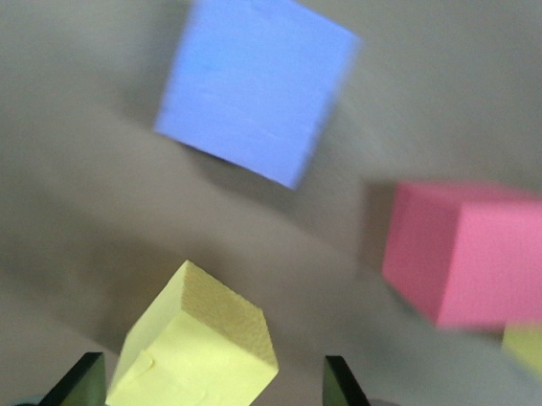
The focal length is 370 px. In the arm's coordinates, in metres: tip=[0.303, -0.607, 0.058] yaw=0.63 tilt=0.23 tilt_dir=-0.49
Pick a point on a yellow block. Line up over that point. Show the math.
Yellow block: at (192, 359)
Spot straight below the gripper: (214, 361)
Gap right in the image ≈ -0.010 m
Gap up in the image ≈ 0.002 m
Image right, in the arm's axes = (cos(yaw), sin(yaw)) = (cos(0.63), sin(0.63)) = (0.808, 0.589)
Image up, in the arm's axes = (-sin(yaw), cos(yaw)) = (-0.589, 0.808)
Move = gap right × image right + gap up × image up = -0.010 × (0.808, 0.589) + 0.002 × (-0.589, 0.808) = (-0.009, -0.004) m
New position = tip + move = (0.303, -0.607) + (-0.009, -0.004) = (0.294, -0.611) m
Length of the move = √((-0.009)² + (-0.004)²) = 0.010 m
Lined up before the move (within 0.02 m)? 0.010 < 0.02, so yes
